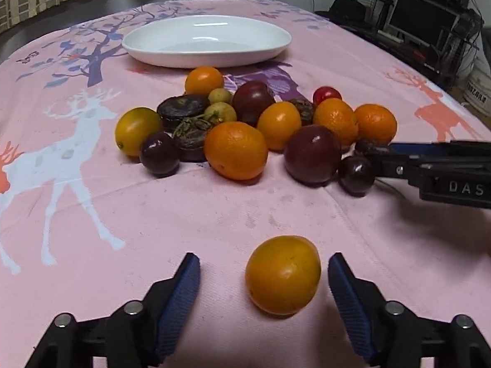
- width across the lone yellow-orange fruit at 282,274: 0.035 m.
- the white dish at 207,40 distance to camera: 0.362 m.
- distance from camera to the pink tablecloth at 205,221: 0.151 m.
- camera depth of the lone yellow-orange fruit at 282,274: 0.103 m.
